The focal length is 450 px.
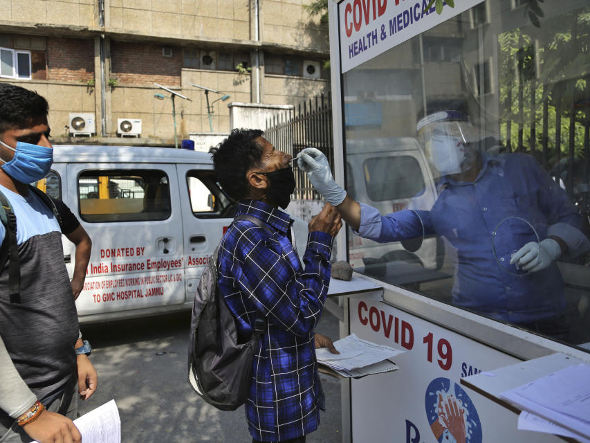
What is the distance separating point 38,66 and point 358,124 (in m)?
16.0

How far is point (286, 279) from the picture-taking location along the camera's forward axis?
147 centimetres

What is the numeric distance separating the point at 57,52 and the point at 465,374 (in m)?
17.2

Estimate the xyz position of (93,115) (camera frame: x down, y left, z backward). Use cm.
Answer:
(-353, 670, -1485)

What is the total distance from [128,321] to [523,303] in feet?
17.6

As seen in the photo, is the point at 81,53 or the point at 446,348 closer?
the point at 446,348

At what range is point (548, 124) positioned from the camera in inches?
72.5

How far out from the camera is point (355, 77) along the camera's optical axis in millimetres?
2526

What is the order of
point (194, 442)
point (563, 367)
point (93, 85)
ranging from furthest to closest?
point (93, 85) → point (194, 442) → point (563, 367)

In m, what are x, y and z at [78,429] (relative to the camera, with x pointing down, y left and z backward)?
(0.61, 0.64, -1.31)

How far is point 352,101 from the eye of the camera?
8.51 feet

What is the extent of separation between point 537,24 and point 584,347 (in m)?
1.17

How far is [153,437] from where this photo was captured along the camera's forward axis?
3222 millimetres

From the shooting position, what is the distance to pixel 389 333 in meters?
2.26

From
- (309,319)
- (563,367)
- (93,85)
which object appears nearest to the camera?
(563,367)

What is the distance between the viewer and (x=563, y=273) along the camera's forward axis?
1673 millimetres

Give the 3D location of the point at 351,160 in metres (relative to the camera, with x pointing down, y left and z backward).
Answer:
(-0.36, -0.33, -2.65)

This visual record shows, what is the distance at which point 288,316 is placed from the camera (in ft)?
4.75

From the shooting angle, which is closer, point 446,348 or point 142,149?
point 446,348

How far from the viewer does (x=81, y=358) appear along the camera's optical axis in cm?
167

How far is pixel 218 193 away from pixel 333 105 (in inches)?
114

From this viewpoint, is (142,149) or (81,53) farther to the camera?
(81,53)

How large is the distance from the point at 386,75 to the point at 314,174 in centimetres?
92
